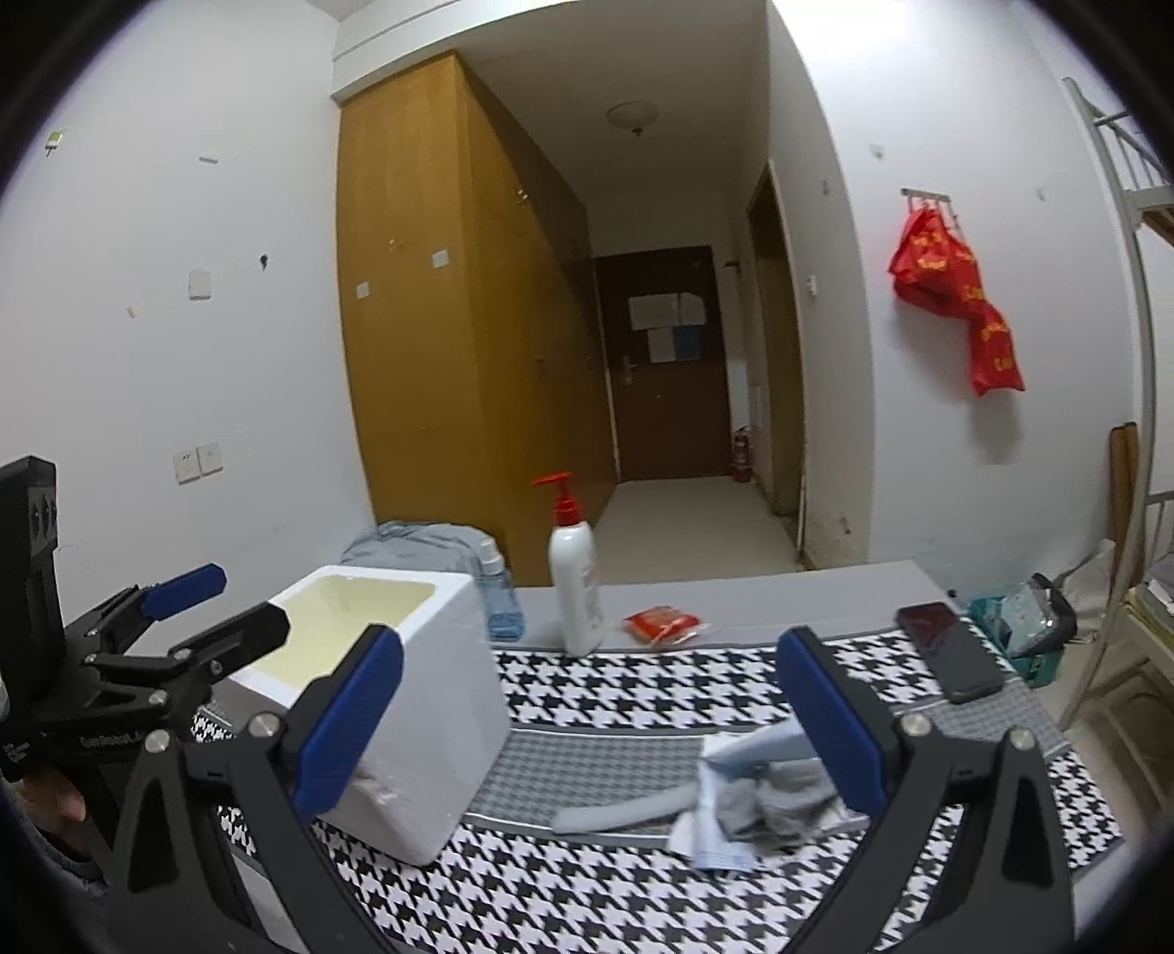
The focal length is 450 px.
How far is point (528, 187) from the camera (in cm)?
200.1
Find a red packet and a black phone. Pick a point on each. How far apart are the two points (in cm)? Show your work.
Red packet: at (664, 624), depth ≈ 47.8 cm
Black phone: at (950, 649), depth ≈ 33.3 cm
Offset in the image plane ≈ 29.1 cm
Depth offset = 47.8 - 33.3 = 14.5 cm
Straight-line distance = √(offset in the image plane² + depth offset²) = √(29.1² + 14.5²) = 32.5 cm
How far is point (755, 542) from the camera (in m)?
2.492
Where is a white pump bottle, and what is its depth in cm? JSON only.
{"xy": [577, 579], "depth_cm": 45.6}
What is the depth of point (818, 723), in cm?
8.2
